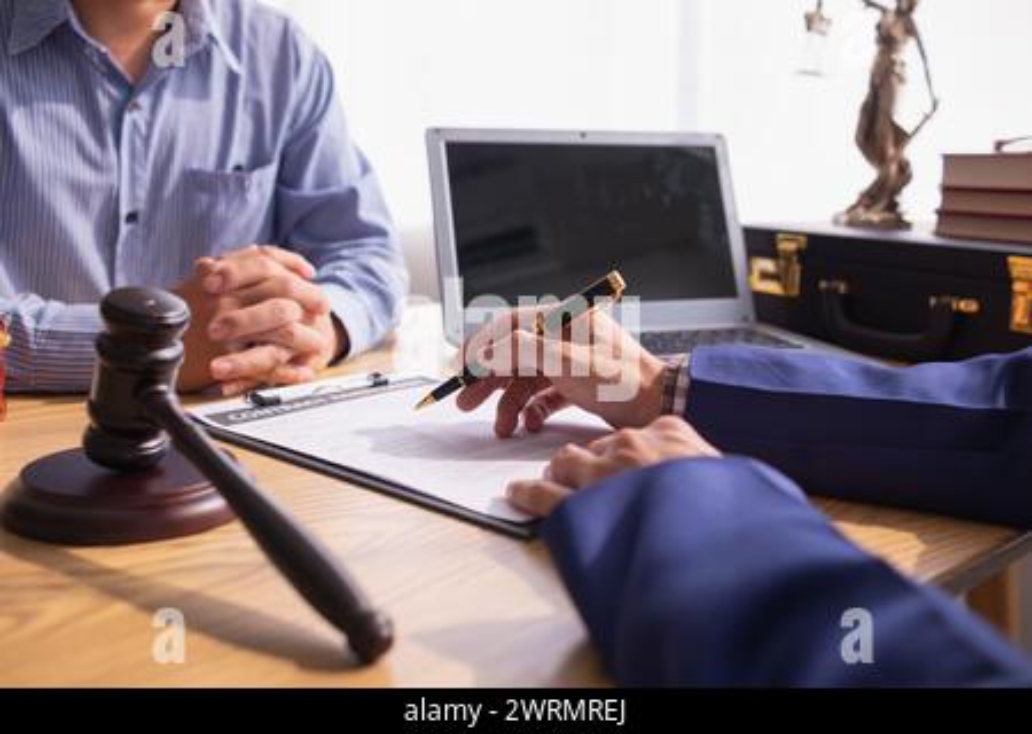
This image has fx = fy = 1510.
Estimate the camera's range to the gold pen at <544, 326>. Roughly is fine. It's roughly 972mm from the lens.
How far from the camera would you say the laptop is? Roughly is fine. Roughly 1349mm.
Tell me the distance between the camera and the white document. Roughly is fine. That's 921mm.
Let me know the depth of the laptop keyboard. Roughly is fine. Close to 1305mm.
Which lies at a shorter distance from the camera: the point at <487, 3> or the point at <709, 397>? The point at <709, 397> is in front.
